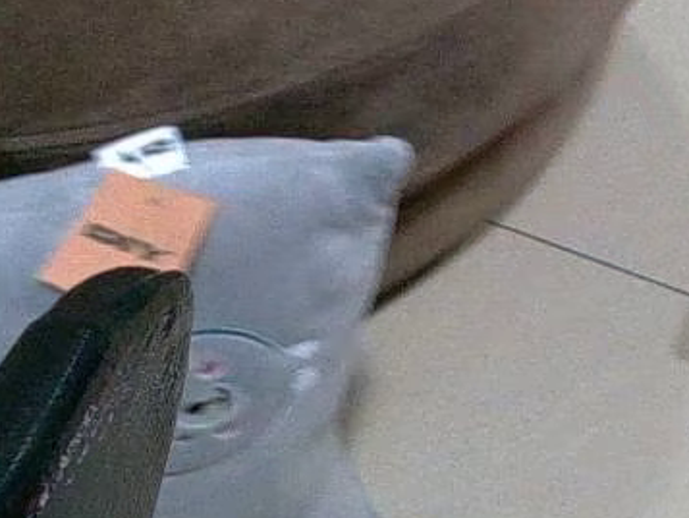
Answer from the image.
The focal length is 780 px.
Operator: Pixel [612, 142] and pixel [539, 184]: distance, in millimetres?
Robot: Around 90 millimetres
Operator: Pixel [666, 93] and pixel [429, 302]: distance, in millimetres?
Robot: Around 334 millimetres
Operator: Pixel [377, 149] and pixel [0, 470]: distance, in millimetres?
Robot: Around 242 millimetres
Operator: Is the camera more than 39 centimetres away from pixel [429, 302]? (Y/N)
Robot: Y
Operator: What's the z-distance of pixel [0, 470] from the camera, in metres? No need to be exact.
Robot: Around 0.06 metres
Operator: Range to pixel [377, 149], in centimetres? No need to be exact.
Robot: Around 30 centimetres
